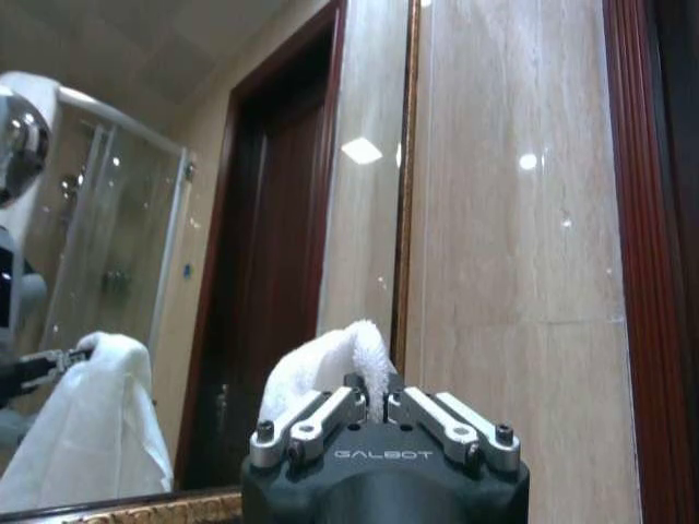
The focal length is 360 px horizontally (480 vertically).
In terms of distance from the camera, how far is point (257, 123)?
1.607 metres

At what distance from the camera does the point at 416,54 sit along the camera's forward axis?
31.89 inches

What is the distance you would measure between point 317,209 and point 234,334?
61.7 cm

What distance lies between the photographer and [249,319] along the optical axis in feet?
4.664

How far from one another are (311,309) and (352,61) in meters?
0.610

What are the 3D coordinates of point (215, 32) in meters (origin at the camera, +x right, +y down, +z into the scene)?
(-0.658, -0.823, 1.647)

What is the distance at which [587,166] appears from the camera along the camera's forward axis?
25.38 inches

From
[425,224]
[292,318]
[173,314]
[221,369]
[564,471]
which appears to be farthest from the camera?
[173,314]

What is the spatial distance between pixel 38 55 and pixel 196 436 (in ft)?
5.729

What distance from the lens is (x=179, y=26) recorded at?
1637mm

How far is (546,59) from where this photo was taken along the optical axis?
736 mm

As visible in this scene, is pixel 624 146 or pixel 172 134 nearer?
pixel 624 146

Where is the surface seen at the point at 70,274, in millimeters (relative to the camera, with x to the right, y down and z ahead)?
(-1304, 28, 1599)

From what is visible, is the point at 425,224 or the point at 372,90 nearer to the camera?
the point at 425,224

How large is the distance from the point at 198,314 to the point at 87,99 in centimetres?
91.0

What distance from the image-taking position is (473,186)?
790 millimetres

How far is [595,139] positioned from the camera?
644mm

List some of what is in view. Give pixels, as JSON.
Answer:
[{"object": "cloth", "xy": [328, 371]}]
